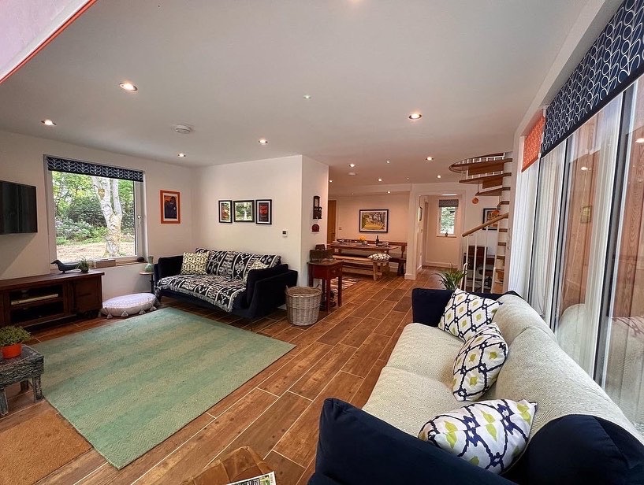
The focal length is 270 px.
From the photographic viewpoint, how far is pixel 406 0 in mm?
1241

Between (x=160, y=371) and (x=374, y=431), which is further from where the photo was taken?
(x=160, y=371)

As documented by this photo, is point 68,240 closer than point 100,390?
No

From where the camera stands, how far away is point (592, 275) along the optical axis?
1290 mm

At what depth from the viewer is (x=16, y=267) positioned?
135 inches

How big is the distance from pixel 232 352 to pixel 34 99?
2.94m

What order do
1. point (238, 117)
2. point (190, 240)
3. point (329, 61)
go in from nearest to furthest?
point (329, 61) < point (238, 117) < point (190, 240)

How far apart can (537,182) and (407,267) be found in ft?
15.6

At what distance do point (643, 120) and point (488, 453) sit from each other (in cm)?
134

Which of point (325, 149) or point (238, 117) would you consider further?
point (325, 149)

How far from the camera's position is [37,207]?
3.57 meters

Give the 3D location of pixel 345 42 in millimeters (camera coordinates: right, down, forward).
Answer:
(136, -1151, 1540)

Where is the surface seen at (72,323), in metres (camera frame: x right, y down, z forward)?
(-3.34, 1.08, 3.60)

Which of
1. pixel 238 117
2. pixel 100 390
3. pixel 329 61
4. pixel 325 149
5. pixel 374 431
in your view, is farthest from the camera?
pixel 325 149

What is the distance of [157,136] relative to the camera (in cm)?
338

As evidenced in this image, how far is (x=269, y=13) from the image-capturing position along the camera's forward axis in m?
1.33

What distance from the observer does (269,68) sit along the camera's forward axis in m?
1.82

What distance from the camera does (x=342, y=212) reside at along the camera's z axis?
928cm

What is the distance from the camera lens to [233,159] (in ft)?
15.2

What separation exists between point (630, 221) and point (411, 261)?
5.95m

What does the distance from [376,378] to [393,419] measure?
1.27m

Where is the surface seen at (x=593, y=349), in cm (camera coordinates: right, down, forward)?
(127, 50, 125)

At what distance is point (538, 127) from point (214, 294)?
4.02 m
